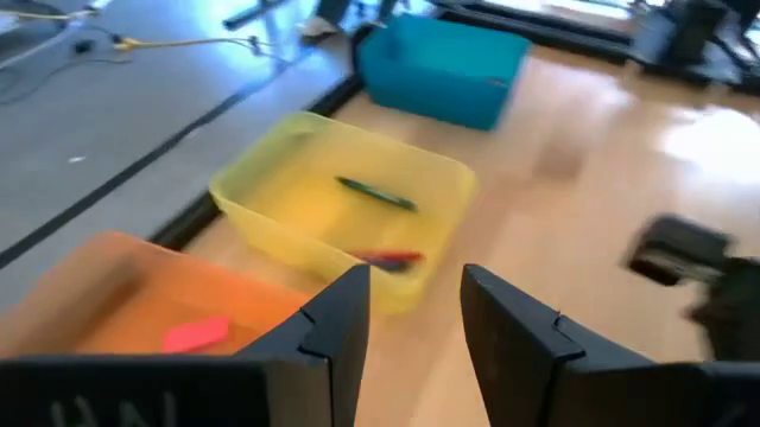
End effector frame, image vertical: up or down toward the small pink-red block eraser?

down

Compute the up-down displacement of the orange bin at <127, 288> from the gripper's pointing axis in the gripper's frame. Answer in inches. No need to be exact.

4 inches down

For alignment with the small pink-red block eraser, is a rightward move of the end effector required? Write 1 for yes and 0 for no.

0

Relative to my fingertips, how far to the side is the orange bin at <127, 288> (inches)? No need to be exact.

9 inches to the left

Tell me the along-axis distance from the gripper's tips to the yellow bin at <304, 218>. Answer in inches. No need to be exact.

approx. 10 inches

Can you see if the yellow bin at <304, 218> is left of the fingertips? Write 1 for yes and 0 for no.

1

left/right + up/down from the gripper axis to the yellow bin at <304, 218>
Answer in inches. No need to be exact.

3 inches to the left, 3 inches down

